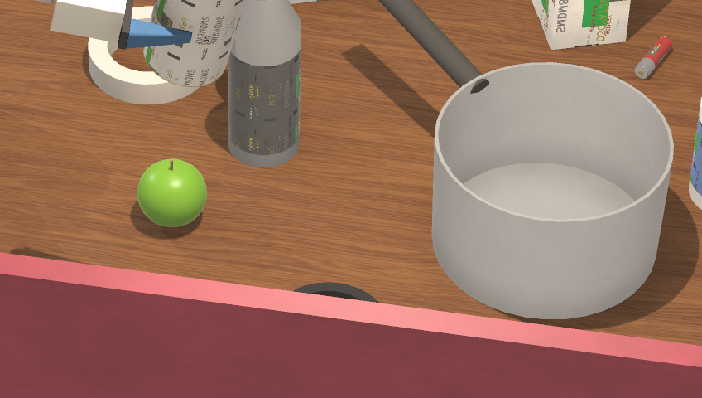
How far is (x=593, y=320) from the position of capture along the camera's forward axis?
2460 millimetres

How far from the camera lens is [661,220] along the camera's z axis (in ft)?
8.12

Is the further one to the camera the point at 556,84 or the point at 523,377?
the point at 556,84

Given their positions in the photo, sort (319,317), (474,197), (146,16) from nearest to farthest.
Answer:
(319,317) → (474,197) → (146,16)

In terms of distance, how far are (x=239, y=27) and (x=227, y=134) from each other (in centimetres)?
14.9

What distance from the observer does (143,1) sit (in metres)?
2.75

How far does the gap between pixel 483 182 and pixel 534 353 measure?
2.052 feet

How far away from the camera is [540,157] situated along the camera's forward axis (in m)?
2.59

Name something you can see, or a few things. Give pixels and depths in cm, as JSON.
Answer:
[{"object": "pot", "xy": [543, 170], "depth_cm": 259.0}]

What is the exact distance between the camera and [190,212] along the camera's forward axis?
98.54 inches

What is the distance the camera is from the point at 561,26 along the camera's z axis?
270.0 cm

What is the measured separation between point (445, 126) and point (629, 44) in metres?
0.30

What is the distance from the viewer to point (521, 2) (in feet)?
9.08

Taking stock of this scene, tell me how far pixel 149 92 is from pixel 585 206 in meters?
0.41

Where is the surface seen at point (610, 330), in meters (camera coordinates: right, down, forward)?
(0.217, 0.110, 2.452)

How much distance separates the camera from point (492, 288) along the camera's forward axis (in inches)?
96.57

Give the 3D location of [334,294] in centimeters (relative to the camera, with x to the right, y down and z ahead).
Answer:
(-1.4, 7.9, 241.2)
